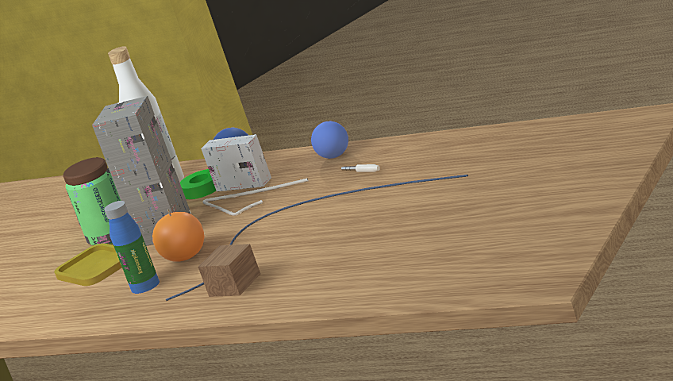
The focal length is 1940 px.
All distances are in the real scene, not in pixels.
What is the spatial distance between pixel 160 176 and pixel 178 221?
10.9 centimetres

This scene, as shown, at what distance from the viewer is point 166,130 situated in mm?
3051

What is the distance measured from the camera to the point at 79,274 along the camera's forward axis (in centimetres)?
284.0

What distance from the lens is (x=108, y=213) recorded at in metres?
2.677

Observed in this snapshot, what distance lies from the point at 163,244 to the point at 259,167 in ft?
0.845

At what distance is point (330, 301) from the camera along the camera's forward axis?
8.204ft

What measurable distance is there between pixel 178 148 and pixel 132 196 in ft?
8.233

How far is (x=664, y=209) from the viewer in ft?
14.636

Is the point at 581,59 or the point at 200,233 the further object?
the point at 581,59

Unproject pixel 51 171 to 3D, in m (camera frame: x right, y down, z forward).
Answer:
(-0.815, -0.053, 5.565)

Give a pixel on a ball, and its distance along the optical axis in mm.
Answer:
(329, 140), 2927 mm

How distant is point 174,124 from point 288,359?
115.4cm

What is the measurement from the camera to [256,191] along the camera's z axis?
115.14 inches

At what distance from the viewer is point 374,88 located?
229.20 inches

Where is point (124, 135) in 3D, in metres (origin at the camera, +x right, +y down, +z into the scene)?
(-0.304, -0.079, 2.795)

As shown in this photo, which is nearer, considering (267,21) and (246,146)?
(246,146)

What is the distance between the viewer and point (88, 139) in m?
5.453

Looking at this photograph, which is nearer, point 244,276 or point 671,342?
point 244,276
